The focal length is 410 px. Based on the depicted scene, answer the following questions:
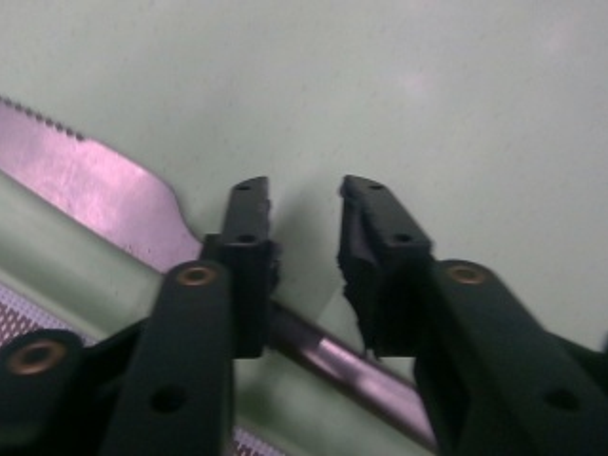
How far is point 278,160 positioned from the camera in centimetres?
12.1

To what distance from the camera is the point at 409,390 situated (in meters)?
0.101

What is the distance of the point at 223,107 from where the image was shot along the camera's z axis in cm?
12.1

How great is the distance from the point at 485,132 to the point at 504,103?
0.012 m

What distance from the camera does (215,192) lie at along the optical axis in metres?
0.117

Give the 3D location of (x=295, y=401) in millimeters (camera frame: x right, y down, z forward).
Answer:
(-2, 47, 112)

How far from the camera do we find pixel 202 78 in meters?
0.121

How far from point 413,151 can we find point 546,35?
63 millimetres

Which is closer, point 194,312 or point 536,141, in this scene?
point 194,312

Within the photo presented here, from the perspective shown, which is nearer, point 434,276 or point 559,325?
point 434,276

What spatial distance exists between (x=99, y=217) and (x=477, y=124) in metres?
0.117

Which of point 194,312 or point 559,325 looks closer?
point 194,312

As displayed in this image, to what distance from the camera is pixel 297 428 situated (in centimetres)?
11.0

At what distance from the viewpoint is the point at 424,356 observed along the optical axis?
0.257 ft

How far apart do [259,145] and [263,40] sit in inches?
1.32

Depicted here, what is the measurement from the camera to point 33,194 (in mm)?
109

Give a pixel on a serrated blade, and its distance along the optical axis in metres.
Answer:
[63, 175], 0.111 metres

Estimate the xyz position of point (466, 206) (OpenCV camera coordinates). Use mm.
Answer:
(49, -7, 128)
